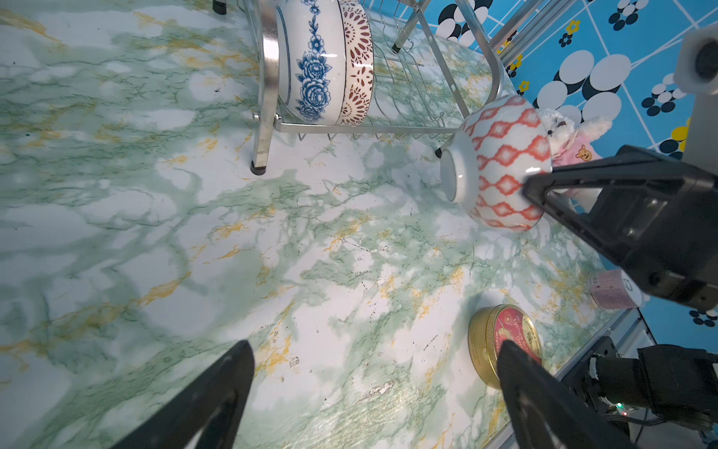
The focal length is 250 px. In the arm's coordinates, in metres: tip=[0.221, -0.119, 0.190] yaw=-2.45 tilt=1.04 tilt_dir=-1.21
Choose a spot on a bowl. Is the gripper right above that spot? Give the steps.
Bowl: pixel (497, 150)
Spot straight below the gripper: (278, 352)
Gap right in the image ≈ 0.102 m
Gap up in the image ≈ 0.125 m
Image right, in the arm's axes = (cos(yaw), sin(yaw)) = (cos(-2.45), sin(-2.45)) = (-0.770, -0.638)
Image up, in the arm's axes = (-sin(yaw), cos(yaw)) = (0.638, -0.770)
Move = gap right * image right + gap up * image up = 0.102 * (-0.770, -0.638) + 0.125 * (0.638, -0.770) = (0.001, -0.161) m
Goal = tip + move = (0.221, -0.119) + (0.001, -0.161) = (0.222, -0.280) m
Distance to move = sqrt(0.001^2 + (-0.161)^2) = 0.161 m
Lined up (within 0.02 m)? 0.161 >= 0.02, so no
